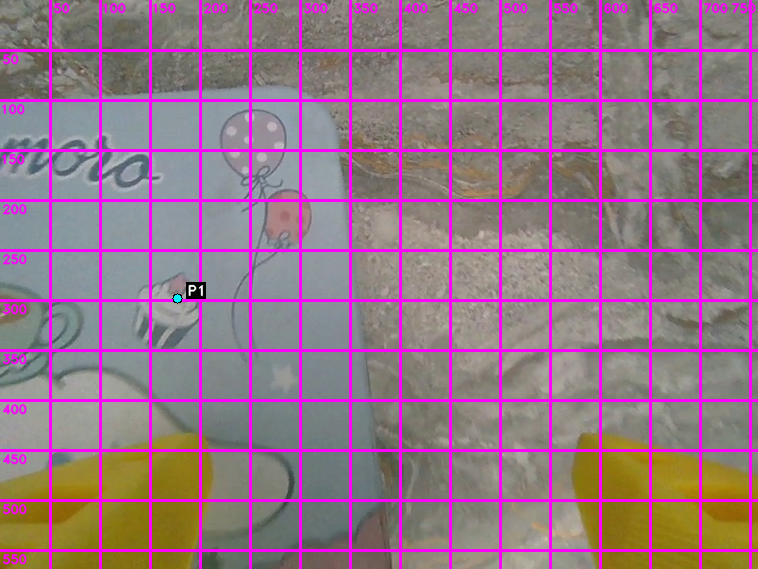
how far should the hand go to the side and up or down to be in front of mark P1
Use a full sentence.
Getting the TCP in line with mark P1 takes 4.8 cm left and 2.4 cm up.

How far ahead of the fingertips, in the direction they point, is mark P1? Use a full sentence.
Projected onto the approach axis, the distance from the fingertips to mark P1 comes to 2.3 cm.

